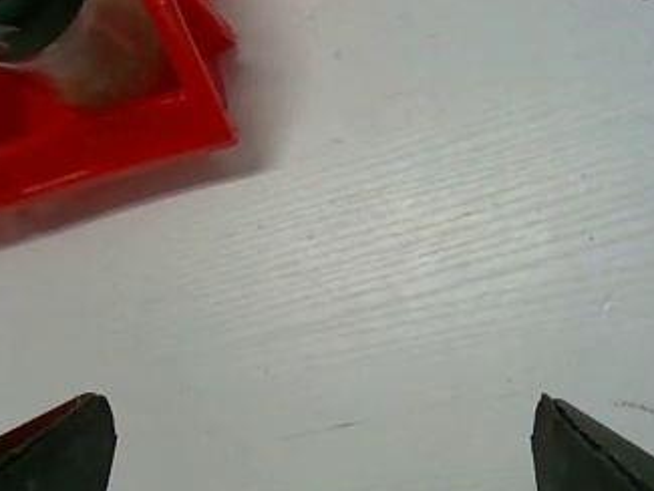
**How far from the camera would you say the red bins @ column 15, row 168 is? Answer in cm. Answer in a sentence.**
The red bins @ column 15, row 168 sits 33.0 centimetres from the camera.

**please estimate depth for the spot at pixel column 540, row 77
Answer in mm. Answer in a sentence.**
Relative to the camera, the spot at pixel column 540, row 77 sits at a depth of 322 millimetres.

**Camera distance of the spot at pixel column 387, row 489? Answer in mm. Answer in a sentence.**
The distance between the lens and the spot at pixel column 387, row 489 is 311 millimetres.

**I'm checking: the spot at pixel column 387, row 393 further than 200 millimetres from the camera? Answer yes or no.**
Yes.

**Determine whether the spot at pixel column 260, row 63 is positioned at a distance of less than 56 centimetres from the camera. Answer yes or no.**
Yes.

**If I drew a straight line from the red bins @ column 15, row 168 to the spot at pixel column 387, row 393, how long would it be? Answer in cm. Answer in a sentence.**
The distance separating the red bins @ column 15, row 168 and the spot at pixel column 387, row 393 is roughly 17.8 centimetres.

